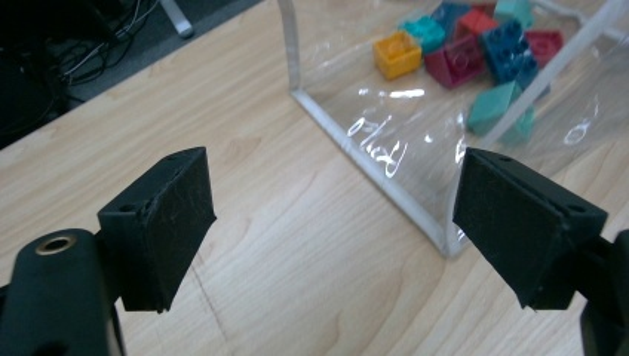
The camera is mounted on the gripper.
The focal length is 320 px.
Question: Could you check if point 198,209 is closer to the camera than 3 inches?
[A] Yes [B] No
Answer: B

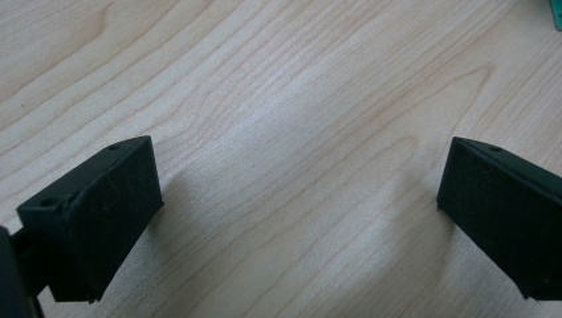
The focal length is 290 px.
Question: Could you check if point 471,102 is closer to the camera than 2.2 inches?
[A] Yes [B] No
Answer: B

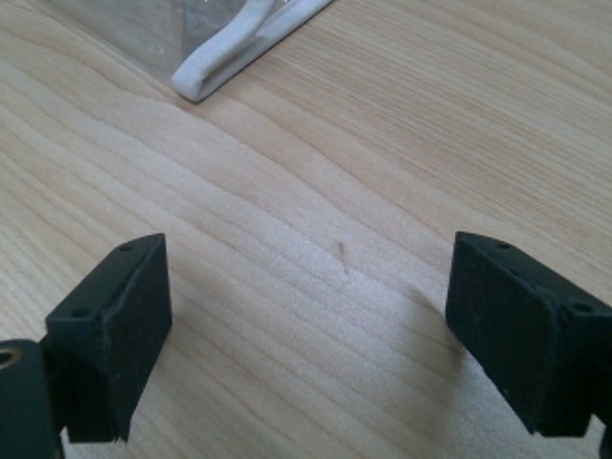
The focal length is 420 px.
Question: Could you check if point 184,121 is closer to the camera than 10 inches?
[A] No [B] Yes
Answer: B

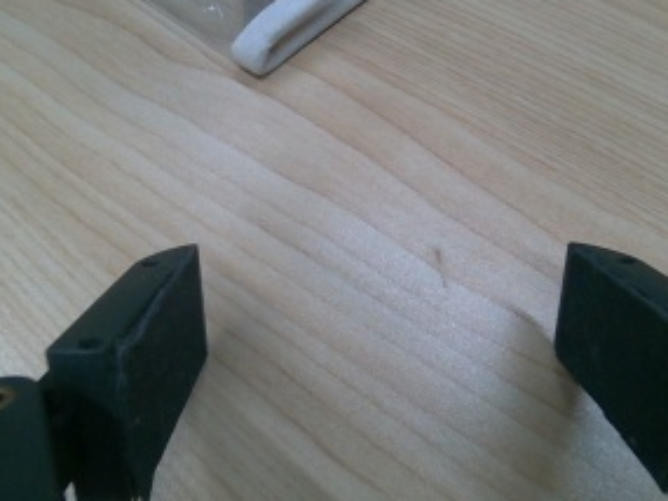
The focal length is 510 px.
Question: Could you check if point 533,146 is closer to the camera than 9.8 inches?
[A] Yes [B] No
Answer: A

